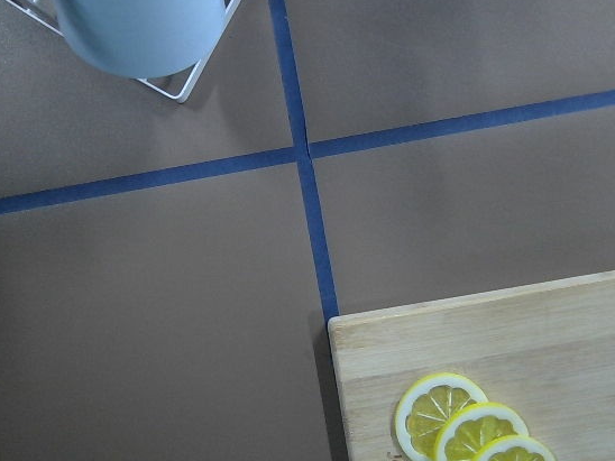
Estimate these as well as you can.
Okay, pixel (127,58) versus pixel (544,404): which one's closer to the camera?
pixel (127,58)
Please tell me the depth of pixel (374,20) as seen from the camera. (in m) Roughly is fine.
0.32
What's the camera depth reading for pixel (422,254)? (in m) Roughly is fine.
0.33
Does the gap between the lens and pixel (201,147) exceed 0.8 m?
No.
the depth at pixel (324,247)? (in m) Roughly is fine.
0.33
Tell me the distance between pixel (422,254) and pixel (374,20). (in m) Roughly is fine.
0.15
How far does the camera sit from pixel (319,192)? (in m) Roughly is fine.
0.33
